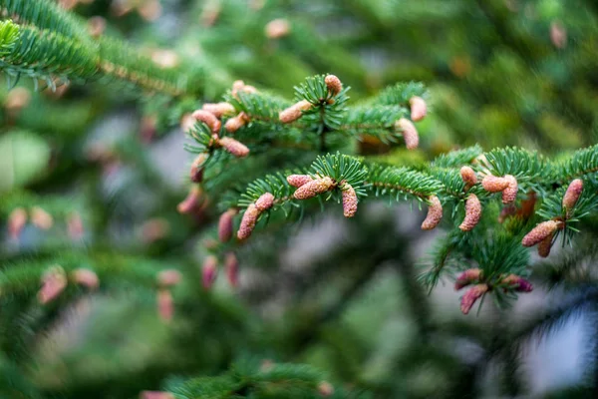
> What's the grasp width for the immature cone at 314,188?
0.7 centimeters
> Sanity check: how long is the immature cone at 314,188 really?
2.1 centimeters
